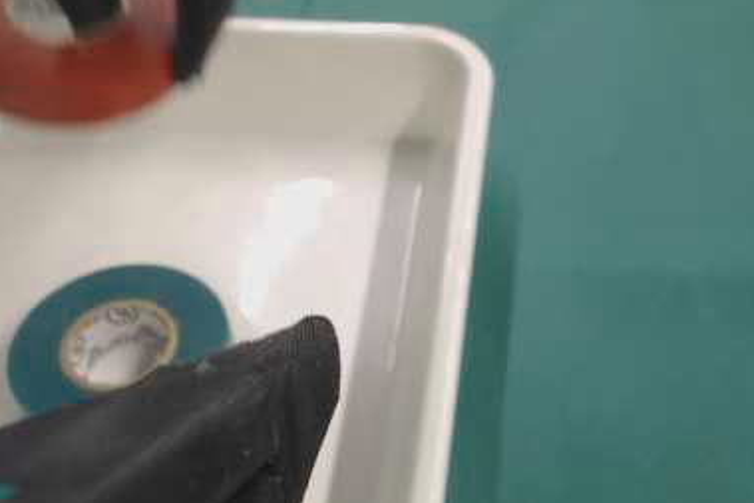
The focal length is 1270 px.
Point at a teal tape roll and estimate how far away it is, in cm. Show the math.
Pixel: (118, 323)
Opposite edges: (8, 363), (214, 294)
Span in pixels = sqrt((214 - 8)**2 + (363 - 294)**2) = 217 px
Actual span ~ 6.9 cm
Depth = focal length * actual span / span in pixels = 1270 * 6.9 / 217 = 40.4 cm
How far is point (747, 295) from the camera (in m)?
0.470
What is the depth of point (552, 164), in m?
0.512
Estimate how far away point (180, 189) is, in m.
0.498
